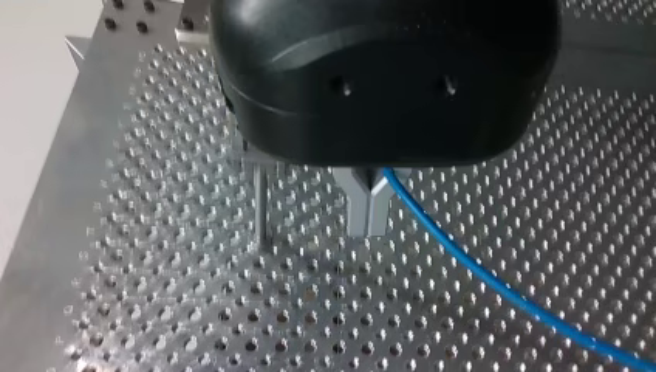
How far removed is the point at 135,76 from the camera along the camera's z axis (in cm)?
42.1

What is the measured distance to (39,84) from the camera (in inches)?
17.48

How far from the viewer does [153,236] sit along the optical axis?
0.352m

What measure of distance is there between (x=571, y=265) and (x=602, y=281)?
2.6cm

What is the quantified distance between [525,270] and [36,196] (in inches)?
14.99

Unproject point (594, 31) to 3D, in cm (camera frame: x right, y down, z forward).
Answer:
(29.7, -19.1, 53.5)

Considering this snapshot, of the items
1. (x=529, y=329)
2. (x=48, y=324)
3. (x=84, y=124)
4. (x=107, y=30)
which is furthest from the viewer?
(x=107, y=30)

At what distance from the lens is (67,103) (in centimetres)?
39.8

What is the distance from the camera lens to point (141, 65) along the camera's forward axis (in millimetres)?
427

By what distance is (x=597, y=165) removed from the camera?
439mm

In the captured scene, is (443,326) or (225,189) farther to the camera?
(225,189)

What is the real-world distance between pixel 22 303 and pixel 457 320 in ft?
0.991

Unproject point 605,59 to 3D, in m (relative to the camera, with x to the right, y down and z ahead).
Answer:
(0.297, -0.153, 0.514)

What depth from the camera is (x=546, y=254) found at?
1.262 feet

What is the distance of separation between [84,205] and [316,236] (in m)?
0.176

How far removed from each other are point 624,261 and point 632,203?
6.0cm

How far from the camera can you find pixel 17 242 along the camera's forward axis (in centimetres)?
33.5

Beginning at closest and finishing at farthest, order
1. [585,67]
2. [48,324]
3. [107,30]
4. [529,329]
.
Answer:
[48,324]
[529,329]
[107,30]
[585,67]

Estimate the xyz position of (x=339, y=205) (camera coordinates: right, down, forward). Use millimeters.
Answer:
(5, 4, 383)

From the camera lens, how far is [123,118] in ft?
1.303

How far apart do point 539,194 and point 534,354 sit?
141 mm

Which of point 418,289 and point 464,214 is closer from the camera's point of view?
point 418,289

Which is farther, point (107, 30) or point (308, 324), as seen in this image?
point (107, 30)
